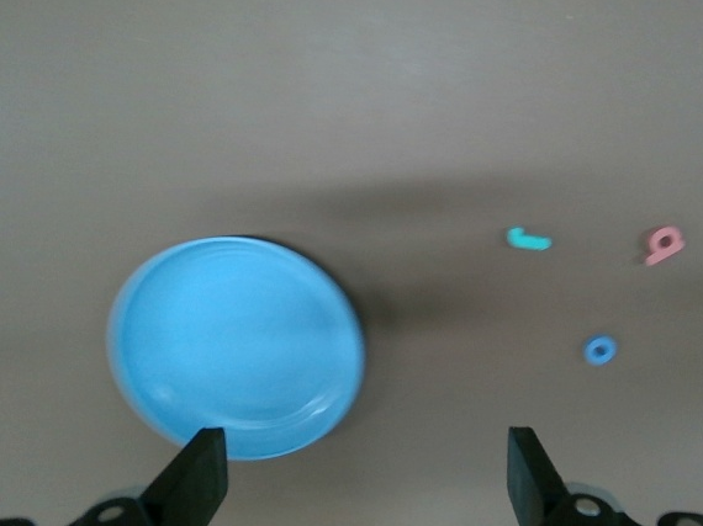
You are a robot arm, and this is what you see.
**Question:** The blue plate @ 234,336, left of the hand or right of it?
**Answer:** Left

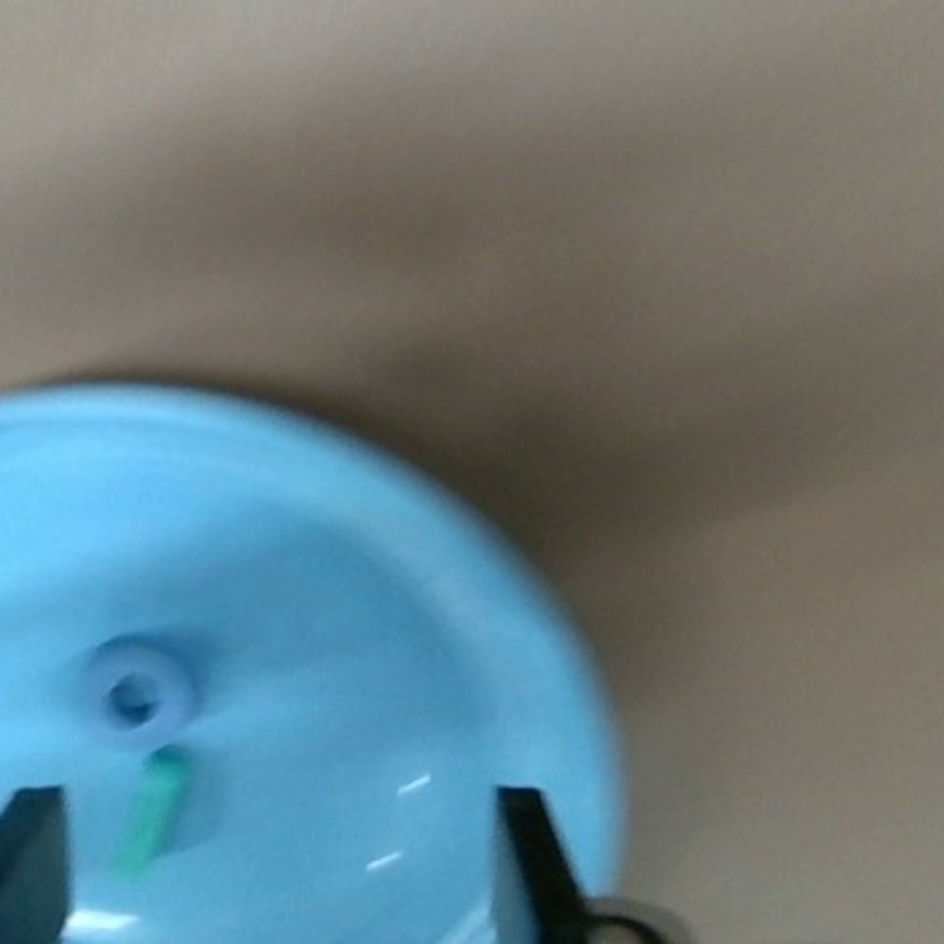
**Question:** The blue plate @ 47,587, left of the hand or right of it?
**Answer:** Left

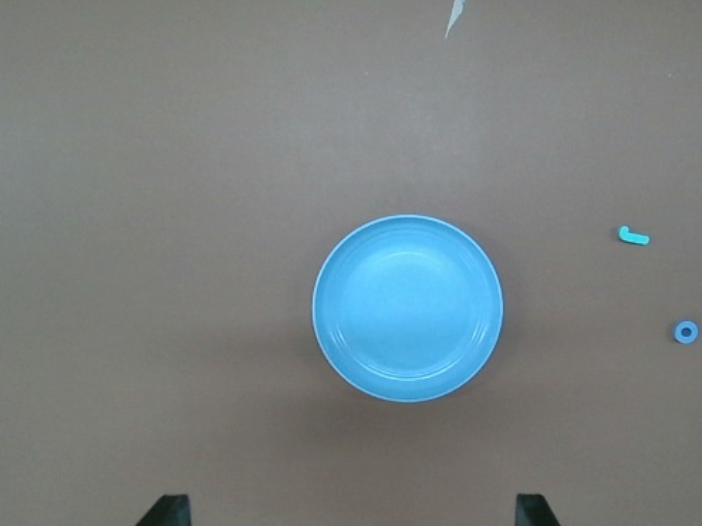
**Question:** The blue plate @ 408,292, left of the hand or right of it?
**Answer:** Right

